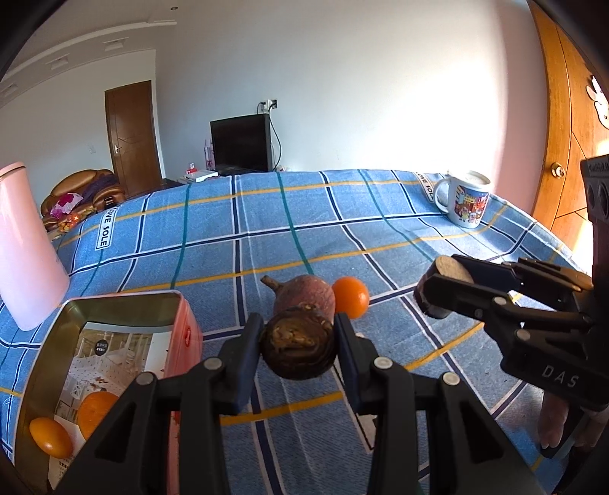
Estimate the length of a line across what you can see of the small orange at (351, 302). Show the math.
Real size ≈ 3.6 cm
Endpoints: (348, 276), (354, 318)
Size in pixels = √((354 − 348)² + (318 − 276)²) = 42 px
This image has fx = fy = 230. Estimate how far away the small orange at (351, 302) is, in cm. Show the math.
Distance from the camera = focal length × real size ÷ size in pixels = 230 × 3.6 ÷ 42 = 19.7 cm
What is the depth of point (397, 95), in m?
0.870
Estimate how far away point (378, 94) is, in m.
0.934
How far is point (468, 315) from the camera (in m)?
0.094
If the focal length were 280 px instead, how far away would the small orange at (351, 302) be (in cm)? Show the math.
Distance from the camera = focal length × real size ÷ size in pixels = 280 × 3.6 ÷ 42 = 24.0 cm
